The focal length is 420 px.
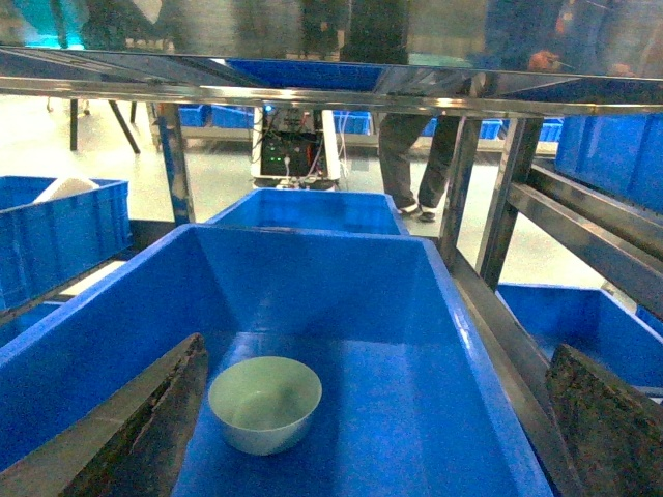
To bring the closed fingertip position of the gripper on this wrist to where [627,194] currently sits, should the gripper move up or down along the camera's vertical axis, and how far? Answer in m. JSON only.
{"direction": "up", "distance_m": 0.133}

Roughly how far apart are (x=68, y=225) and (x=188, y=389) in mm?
878

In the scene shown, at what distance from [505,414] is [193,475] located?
30.2cm

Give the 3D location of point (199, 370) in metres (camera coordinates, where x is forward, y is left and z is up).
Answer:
(0.094, 0.032, -0.026)

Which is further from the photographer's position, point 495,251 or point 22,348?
point 495,251

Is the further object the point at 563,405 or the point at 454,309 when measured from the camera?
the point at 454,309

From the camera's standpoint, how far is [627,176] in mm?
742

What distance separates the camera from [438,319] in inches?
16.63

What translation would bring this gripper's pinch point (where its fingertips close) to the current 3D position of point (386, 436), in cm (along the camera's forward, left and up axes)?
(35.6, -4.2, -17.7)

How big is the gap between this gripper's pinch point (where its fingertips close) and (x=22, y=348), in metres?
0.311

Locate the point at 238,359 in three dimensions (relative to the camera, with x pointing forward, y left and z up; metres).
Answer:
(0.576, 0.141, -0.145)

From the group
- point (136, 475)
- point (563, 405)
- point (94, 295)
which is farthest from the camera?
point (94, 295)

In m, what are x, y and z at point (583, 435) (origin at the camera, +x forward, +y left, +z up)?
(0.087, -0.051, -0.038)

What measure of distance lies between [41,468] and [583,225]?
27.17 inches

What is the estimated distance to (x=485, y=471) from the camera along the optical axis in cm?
25.5

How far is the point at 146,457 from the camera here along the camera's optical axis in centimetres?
7.4

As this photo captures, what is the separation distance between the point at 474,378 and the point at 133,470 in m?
0.258

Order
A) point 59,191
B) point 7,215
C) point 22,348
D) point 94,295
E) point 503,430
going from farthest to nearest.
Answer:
point 59,191 → point 7,215 → point 94,295 → point 22,348 → point 503,430

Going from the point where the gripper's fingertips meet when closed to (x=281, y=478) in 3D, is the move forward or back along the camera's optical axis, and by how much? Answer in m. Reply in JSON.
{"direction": "forward", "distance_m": 0.298}

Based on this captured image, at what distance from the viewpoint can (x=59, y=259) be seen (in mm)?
783

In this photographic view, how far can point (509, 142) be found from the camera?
0.871m

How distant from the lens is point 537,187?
0.836 m

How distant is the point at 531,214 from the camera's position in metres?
0.792

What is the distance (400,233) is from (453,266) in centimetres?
33.5

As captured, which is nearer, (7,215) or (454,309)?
(454,309)

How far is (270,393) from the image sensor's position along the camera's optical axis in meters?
0.500

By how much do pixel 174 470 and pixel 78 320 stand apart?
1.060 feet
